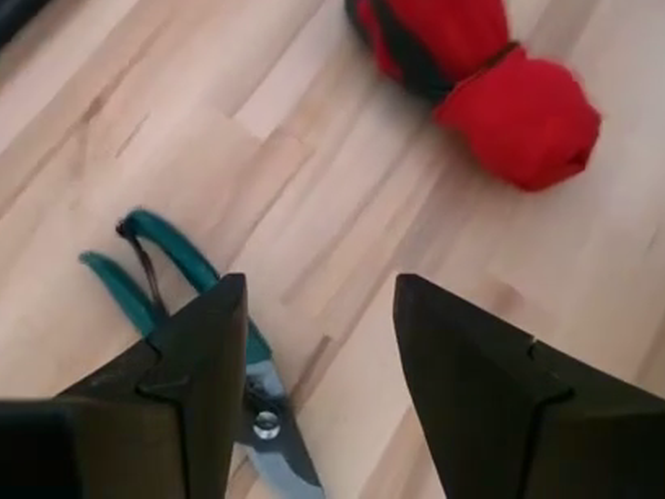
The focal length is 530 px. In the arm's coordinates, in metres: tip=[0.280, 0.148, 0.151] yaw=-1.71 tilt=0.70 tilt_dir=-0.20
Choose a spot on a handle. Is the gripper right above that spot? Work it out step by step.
Handle: pixel (144, 222)
Spot straight below the gripper: (282, 362)
Error right in the picture ≈ -0.068 m
Error up in the picture ≈ 0.063 m
Picture right, in the arm's axes = (cos(yaw), sin(yaw)) = (cos(-1.71), sin(-1.71)) = (-0.139, -0.990)
Picture up, in the arm's axes = (-sin(yaw), cos(yaw)) = (0.990, -0.139)
Move = error right * picture right + error up * picture up = -0.068 * (-0.139, -0.990) + 0.063 * (0.990, -0.139) = (0.072, 0.059) m
Target = tip + move = (0.280, 0.148) + (0.072, 0.059) = (0.352, 0.207) m
Distance to move = sqrt(0.072^2 + 0.059^2) = 0.093 m
Lined up (within 0.02 m)? 0.093 >= 0.02, so no
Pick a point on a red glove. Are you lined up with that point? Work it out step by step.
Red glove: pixel (426, 4)
Spot straight below the gripper: (282, 362)
Error right in the picture ≈ 0.070 m
Error up in the picture ≈ 0.168 m
Picture right, in the arm's axes = (cos(yaw), sin(yaw)) = (cos(-1.71), sin(-1.71)) = (-0.139, -0.990)
Picture up, in the arm's axes = (-sin(yaw), cos(yaw)) = (0.990, -0.139)
Move = error right * picture right + error up * picture up = 0.070 * (-0.139, -0.990) + 0.168 * (0.990, -0.139) = (0.157, -0.093) m
Target = tip + move = (0.280, 0.148) + (0.157, -0.093) = (0.437, 0.055) m
Distance to move = sqrt(0.157^2 + (-0.093)^2) = 0.182 m
Lined up (within 0.02 m)? 0.182 >= 0.02, so no
